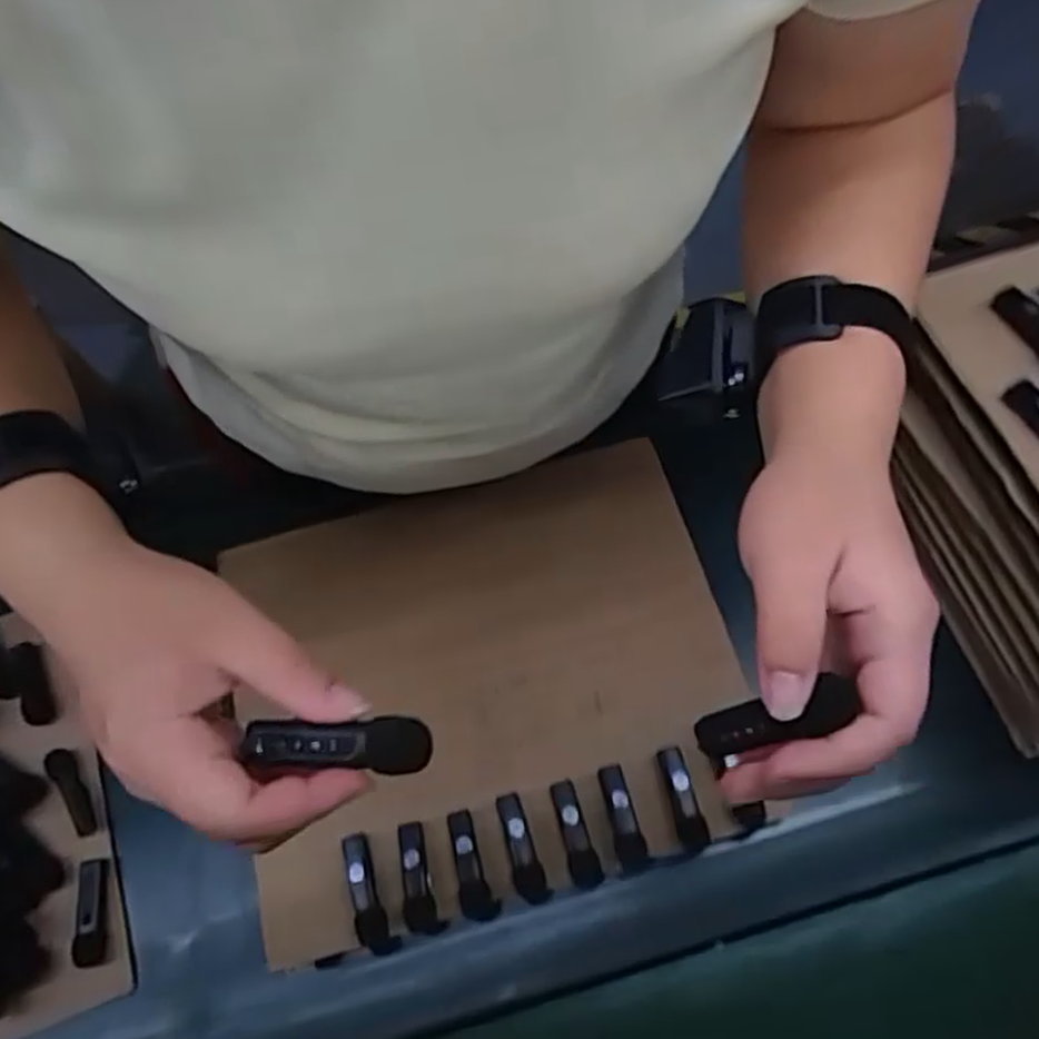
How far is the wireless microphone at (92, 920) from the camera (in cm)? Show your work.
Edge pixels: (93, 859), (88, 968)
Actual span across the view ≈ 7.2 cm
Span in the image = √((93 − 88)² + (968 − 859)²) = 109 px
Focal length ≈ 830 px
Distance from the camera = focal length × actual span / span in the image = 830 × 7.2 / 109 = 54.8 cm
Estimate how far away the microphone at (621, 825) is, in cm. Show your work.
Edge pixels: (604, 767), (638, 871)
Actual span across the view ≈ 7.1 cm
Span in the image = √((638 − 604)² + (871 − 767)²) = 109 px
Distance from the camera = focal length × actual span / span in the image = 830 × 7.1 / 109 = 54.1 cm
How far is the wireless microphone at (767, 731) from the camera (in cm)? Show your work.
Edge pixels: (698, 749), (858, 693)
Actual span across the view ≈ 6.0 cm
Span in the image = √((858 − 698)² + (749 − 693)²) = 170 px
Distance from the camera = focal length × actual span / span in the image = 830 × 6.0 / 170 = 29.3 cm
